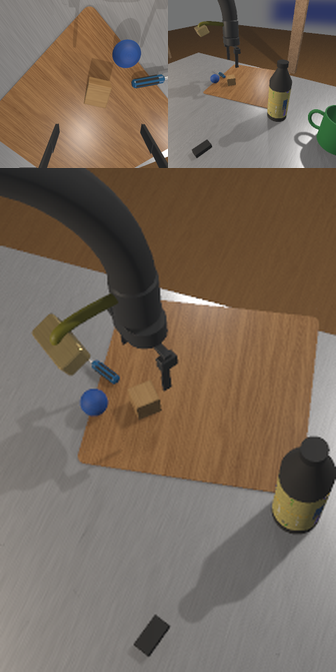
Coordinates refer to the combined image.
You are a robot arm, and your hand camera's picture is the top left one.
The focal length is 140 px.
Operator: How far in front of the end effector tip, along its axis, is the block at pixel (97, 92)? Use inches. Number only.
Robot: 2
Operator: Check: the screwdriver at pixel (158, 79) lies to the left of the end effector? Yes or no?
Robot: No.
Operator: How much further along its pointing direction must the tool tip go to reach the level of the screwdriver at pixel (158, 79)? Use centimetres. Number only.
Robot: 8
